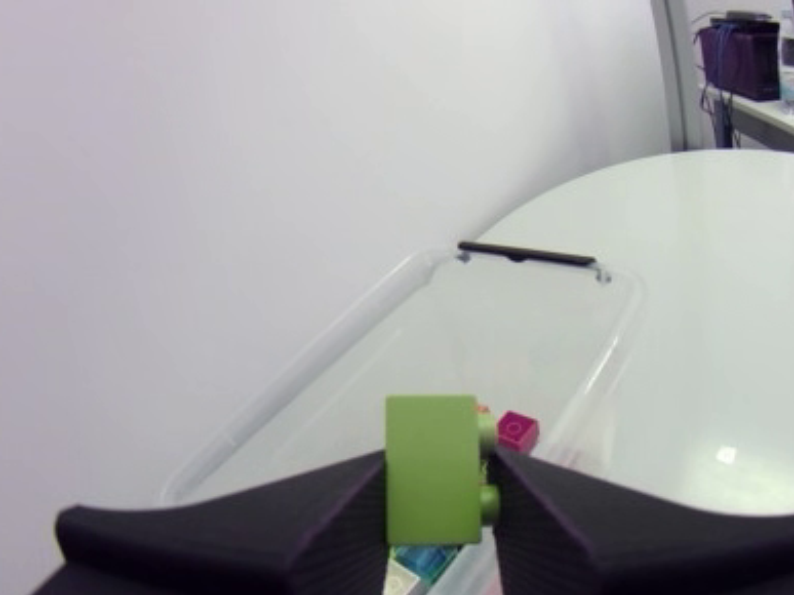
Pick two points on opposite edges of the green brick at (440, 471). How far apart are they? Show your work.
Actual size ≈ 3.2 cm
Endpoints: (439, 395), (442, 547)
Size in pixels = sqrt((442 - 439)^2 + (547 - 395)^2) = 152 px
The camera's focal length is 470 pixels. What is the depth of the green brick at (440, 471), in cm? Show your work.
Depth = focal length * actual size / size in pixels = 470 * 3.2 / 152 = 9.9 cm
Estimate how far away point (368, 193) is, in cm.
58.8
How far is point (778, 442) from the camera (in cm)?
31.4
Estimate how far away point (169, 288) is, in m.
0.430
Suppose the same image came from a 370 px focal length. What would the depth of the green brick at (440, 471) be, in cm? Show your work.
Depth = focal length * actual size / size in pixels = 370 * 3.2 / 152 = 7.8 cm
